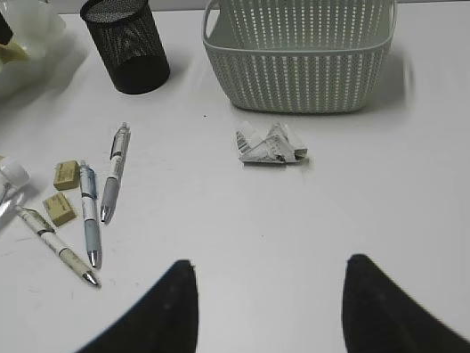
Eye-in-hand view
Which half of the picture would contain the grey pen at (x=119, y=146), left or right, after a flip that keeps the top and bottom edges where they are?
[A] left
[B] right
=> [B]
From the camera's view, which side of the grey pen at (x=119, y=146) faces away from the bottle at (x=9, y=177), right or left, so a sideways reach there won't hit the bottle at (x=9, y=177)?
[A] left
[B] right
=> [B]
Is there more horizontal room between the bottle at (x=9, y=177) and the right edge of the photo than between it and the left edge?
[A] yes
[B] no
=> [A]
